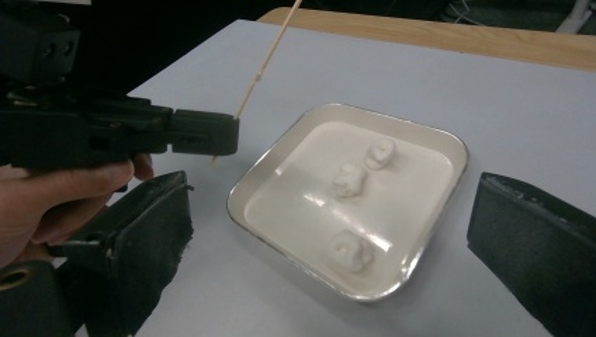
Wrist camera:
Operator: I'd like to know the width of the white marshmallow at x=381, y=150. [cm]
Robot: Roughly 1.8 centimeters.
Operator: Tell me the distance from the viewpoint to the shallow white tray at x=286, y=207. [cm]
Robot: Roughly 25.0 centimeters.
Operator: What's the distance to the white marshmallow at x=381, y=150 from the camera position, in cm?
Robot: Roughly 23.7 centimeters.
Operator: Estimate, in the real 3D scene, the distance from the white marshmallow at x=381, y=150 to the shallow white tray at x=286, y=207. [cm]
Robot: Roughly 8.8 centimeters.
